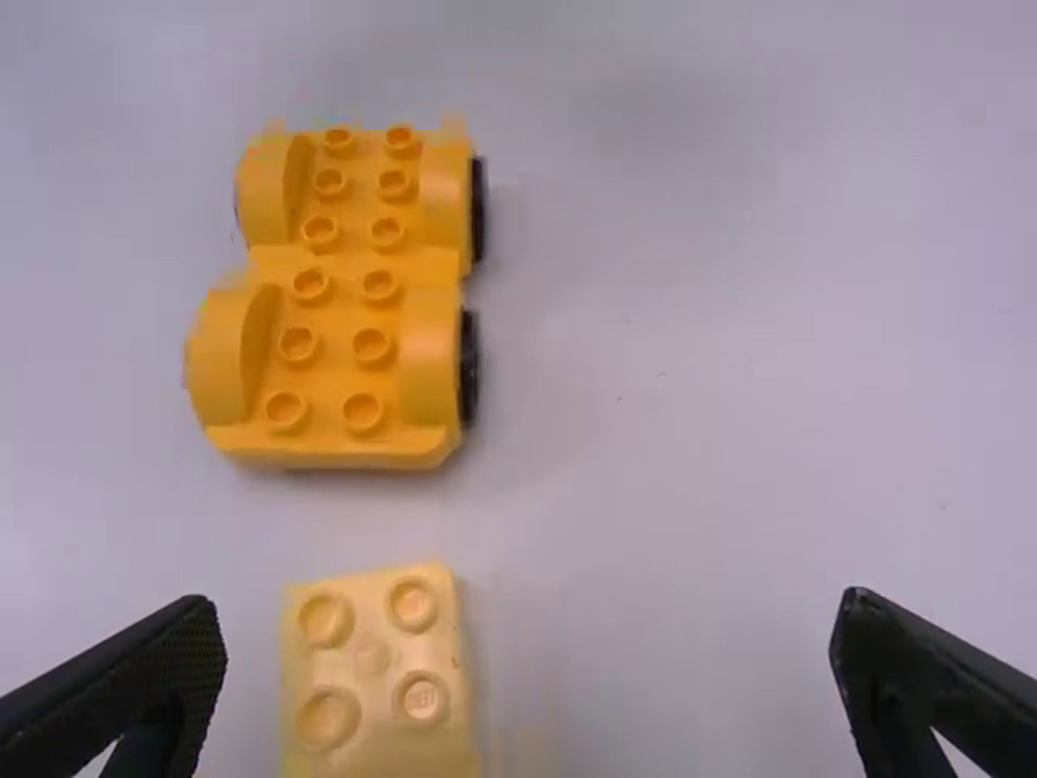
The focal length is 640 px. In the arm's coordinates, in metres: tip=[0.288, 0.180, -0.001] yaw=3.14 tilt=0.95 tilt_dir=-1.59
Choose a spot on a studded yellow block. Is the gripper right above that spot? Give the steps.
Studded yellow block: at (376, 697)
Spot straight below the gripper: (521, 661)
Error right in the picture: about -0.026 m
Error up in the picture: about -0.008 m
Picture right, in the arm's axes = (cos(yaw), sin(yaw)) = (cos(3.14), sin(3.14)) = (-1.000, 0.002)
Picture up, in the arm's axes = (-sin(yaw), cos(yaw)) = (-0.002, -1.000)
Move = error right * picture right + error up * picture up = -0.026 * (-1.000, 0.002) + (-0.008) * (-0.002, -1.000) = (0.026, 0.008) m
Target = tip + move = (0.288, 0.180) + (0.026, 0.008) = (0.314, 0.188) m
Length of the move = sqrt(0.026^2 + 0.008^2) = 0.027 m
Lined up (within 0.02 m)? 0.027 >= 0.02, so no
